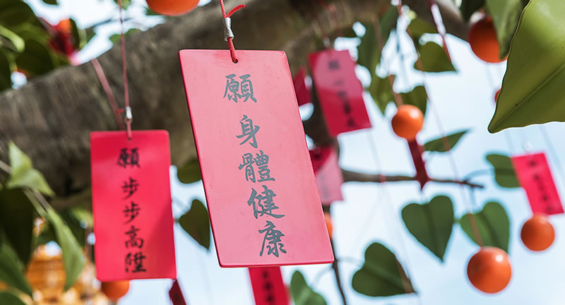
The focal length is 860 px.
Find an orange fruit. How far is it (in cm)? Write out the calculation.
Position in the image: (489, 270)
Endpoints: (489, 246), (489, 292)
Span in the image = 292 - 246 = 46 px
Physical span ≈ 4.0 cm
Distance from the camera = focal length · physical span / span in the image = 860 · 4.0 / 46 = 74.8 cm
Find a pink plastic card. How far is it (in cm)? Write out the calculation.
Position in the image: (254, 160)
Endpoints: (222, 50), (284, 264)
Span in the image = √((284 - 222)² + (264 - 50)²) = 223 px
Physical span ≈ 13.4 cm
Distance from the camera = focal length · physical span / span in the image = 860 · 13.4 / 223 = 51.7 cm
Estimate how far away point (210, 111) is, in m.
0.524
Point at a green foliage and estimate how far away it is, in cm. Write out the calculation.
Position in the image: (431, 223)
Endpoints: (424, 204), (443, 260)
Span in the image = √((443 - 424)² + (260 - 204)²) = 59 px
Physical span ≈ 6.0 cm
Distance from the camera = focal length · physical span / span in the image = 860 · 6.0 / 59 = 87.5 cm
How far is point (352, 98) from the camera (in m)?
0.847
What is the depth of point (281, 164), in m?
0.521
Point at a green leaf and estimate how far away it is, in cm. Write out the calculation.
Position in the image: (63, 241)
Endpoints: (29, 191), (78, 277)
Span in the image = √((78 - 29)² + (277 - 191)²) = 99 px
Physical span ≈ 8.2 cm
Distance from the camera = focal length · physical span / span in the image = 860 · 8.2 / 99 = 71.2 cm
